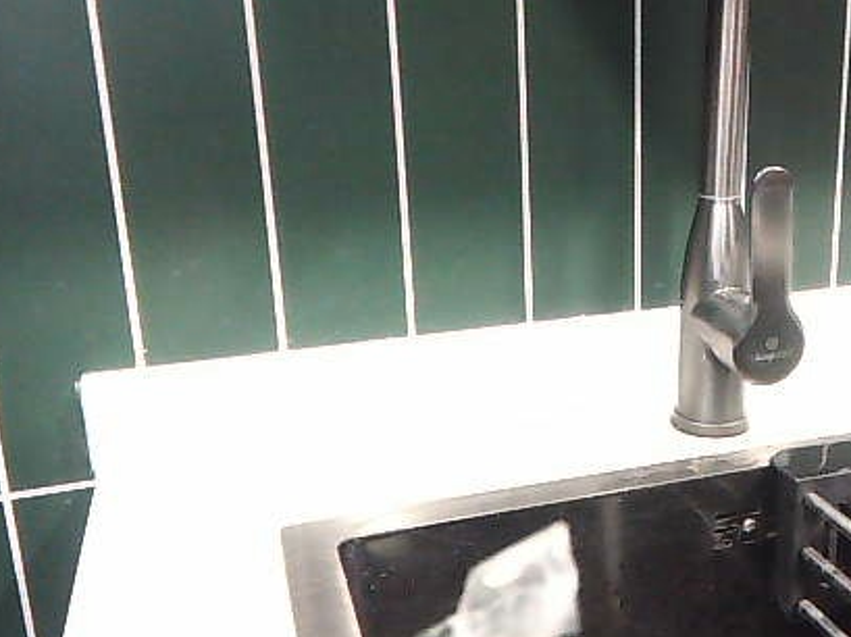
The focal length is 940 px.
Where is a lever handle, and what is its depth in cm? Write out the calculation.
Location: (770, 352)
Edges: (766, 384), (787, 171)
Apparent size = sqrt((787 - 766)^2 + (384 - 171)^2) = 214 px
True size ≈ 11.2 cm
Depth = focal length * true size / apparent size = 940 * 11.2 / 214 = 49.2 cm
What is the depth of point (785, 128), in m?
0.63
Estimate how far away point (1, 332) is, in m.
0.50
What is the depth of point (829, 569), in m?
0.48
